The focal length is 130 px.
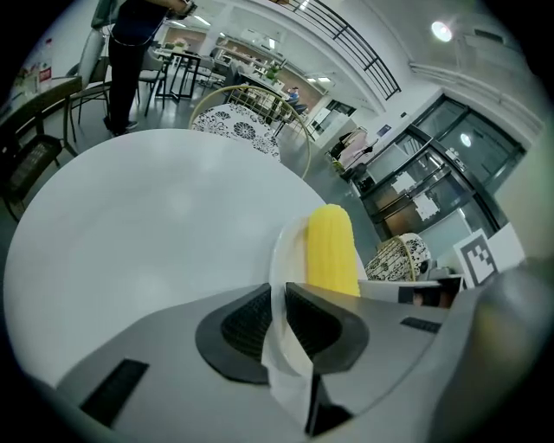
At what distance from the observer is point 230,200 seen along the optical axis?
14.3 cm

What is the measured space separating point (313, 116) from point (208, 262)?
20.226ft

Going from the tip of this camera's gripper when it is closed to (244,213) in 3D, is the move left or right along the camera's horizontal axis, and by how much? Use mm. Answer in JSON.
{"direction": "left", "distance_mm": 47}

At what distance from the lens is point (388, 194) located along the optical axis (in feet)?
8.92

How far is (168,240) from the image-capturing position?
3.49 inches

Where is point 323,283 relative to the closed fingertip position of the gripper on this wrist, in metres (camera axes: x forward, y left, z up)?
(0.016, -0.039, -0.012)

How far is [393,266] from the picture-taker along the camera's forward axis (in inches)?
15.98

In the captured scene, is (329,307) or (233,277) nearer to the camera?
(329,307)

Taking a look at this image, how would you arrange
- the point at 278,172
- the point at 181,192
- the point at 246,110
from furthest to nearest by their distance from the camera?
1. the point at 246,110
2. the point at 278,172
3. the point at 181,192

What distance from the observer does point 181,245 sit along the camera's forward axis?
9.3 centimetres

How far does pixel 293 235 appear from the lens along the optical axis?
5.88 inches

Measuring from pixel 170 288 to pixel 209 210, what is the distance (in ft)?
0.26

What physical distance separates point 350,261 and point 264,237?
10.0 centimetres

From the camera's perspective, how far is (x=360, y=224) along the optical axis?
2.44 m

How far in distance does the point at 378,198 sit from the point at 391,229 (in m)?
0.88

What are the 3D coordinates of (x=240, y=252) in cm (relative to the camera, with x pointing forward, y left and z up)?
(12.1, 3.7, -3.0)

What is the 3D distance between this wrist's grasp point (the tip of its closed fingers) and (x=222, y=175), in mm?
144

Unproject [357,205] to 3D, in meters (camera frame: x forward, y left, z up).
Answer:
(2.943, -1.956, 0.396)

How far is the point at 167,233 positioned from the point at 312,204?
0.22 meters

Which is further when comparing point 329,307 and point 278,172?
point 278,172

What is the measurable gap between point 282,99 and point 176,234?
2.312 feet

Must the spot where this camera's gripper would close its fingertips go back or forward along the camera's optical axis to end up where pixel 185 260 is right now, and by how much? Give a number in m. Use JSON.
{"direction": "back", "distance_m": 0.020}

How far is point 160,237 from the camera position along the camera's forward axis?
8.5cm

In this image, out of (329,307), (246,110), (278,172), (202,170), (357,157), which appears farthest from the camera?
(357,157)

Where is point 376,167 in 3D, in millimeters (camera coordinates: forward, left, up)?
(3101, -2794, 1556)

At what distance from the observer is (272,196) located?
7.31 inches

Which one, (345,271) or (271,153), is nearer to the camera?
(345,271)
